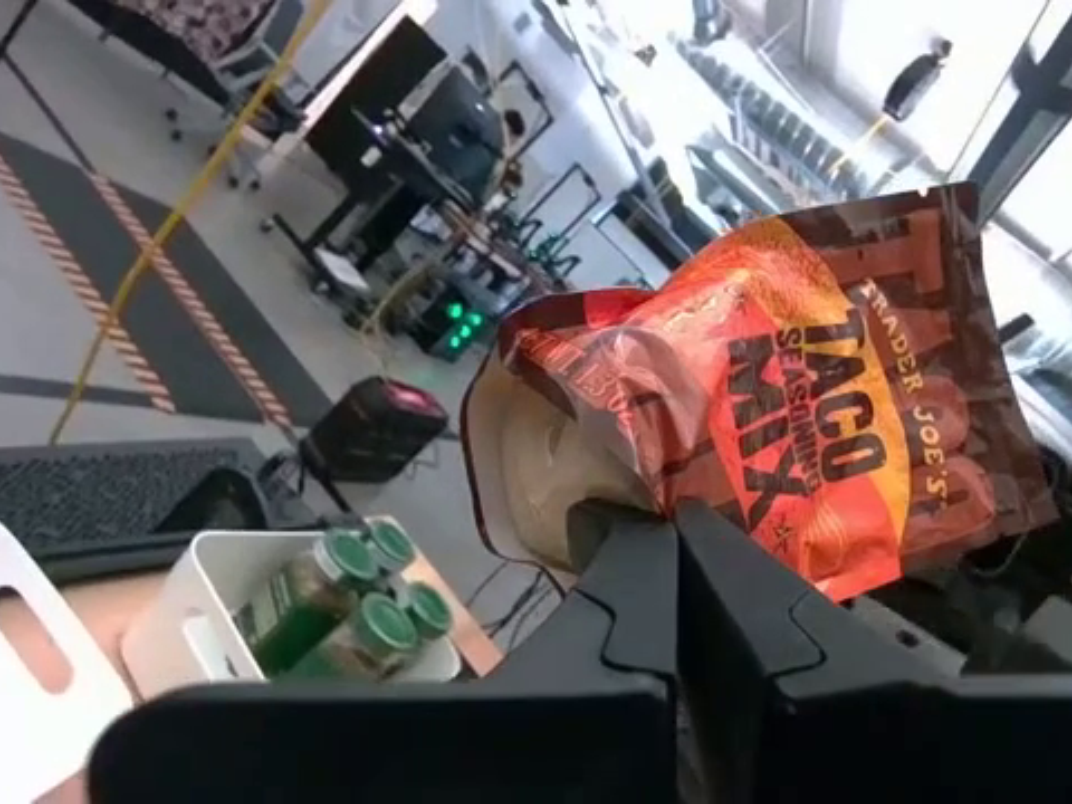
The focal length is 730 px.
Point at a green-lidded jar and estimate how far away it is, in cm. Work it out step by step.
Position in the image: (302, 604)
Edges: (281, 570), (331, 627)
Apparent span = √((331 − 281)² + (627 − 570)²) = 76 px
Real span ≈ 5.2 cm
Distance = focal length × real span ÷ apparent span = 730 × 5.2 ÷ 76 = 49.9 cm
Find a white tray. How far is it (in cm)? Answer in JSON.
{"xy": [184, 646], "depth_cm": 40.6}
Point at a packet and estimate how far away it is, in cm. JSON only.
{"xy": [785, 389], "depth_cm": 12.8}
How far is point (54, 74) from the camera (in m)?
3.571
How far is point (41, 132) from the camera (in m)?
2.961
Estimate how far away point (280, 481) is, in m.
1.219
